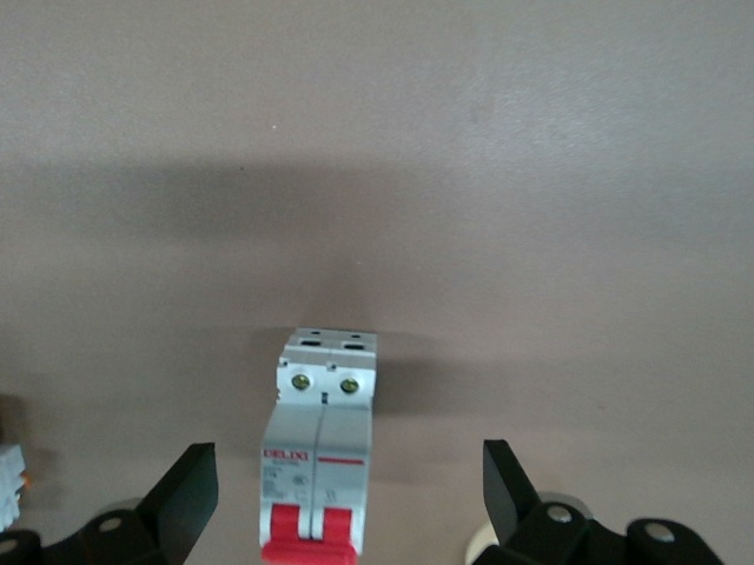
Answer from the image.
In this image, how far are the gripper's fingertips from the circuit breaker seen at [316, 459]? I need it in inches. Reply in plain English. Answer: Straight-line range from the fingertips to the circuit breaker seen at [316, 459]: 0.7in.
